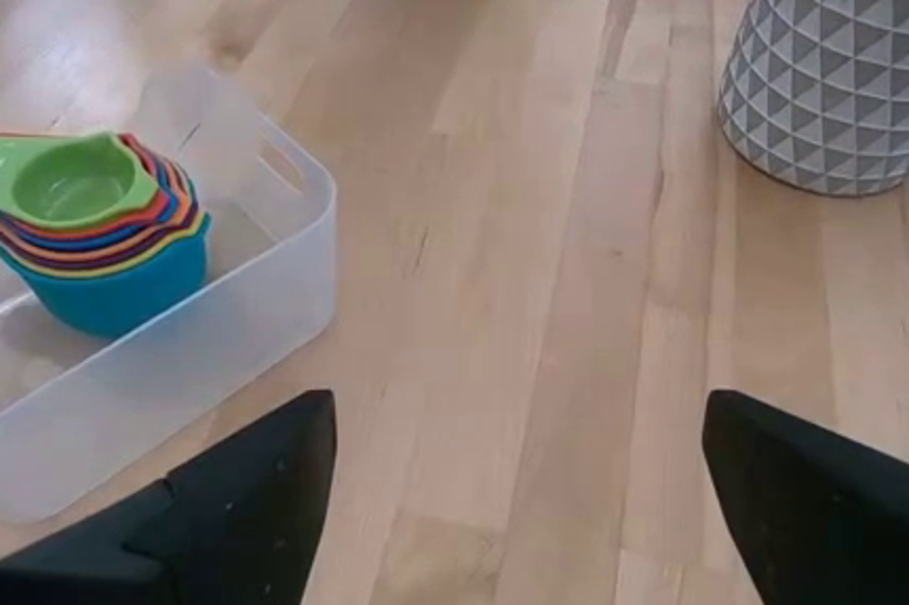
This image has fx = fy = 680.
On a mirror-reversed display of this view, which side of the green measuring cup would the potted plant show up on, left or right? Left.
Gripper's trailing side when heading for the green measuring cup, camera view: left or right? Right.
Which edge of the image, left or right, is the potted plant closer to than the gripper is? Right.
